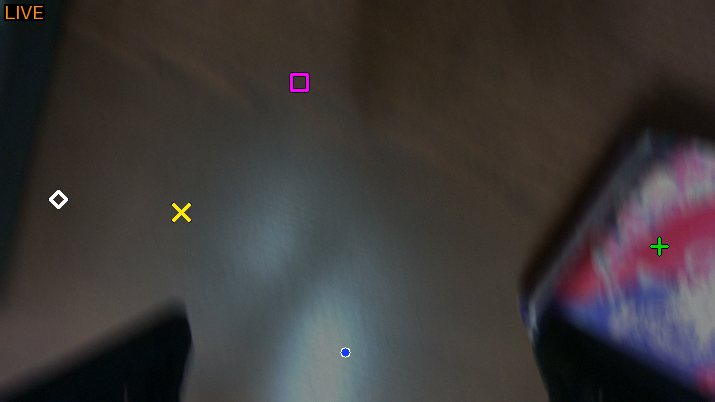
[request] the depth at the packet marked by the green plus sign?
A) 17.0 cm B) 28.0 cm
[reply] A)
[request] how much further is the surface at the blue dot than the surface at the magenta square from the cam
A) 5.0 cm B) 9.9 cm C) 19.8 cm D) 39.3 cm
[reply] A)
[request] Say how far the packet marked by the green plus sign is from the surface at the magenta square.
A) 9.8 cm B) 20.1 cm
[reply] B)
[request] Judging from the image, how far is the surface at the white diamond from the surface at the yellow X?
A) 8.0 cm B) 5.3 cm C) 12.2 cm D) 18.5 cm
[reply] A)
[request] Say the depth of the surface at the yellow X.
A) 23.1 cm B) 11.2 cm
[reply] A)
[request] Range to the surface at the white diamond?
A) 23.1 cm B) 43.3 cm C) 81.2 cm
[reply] A)
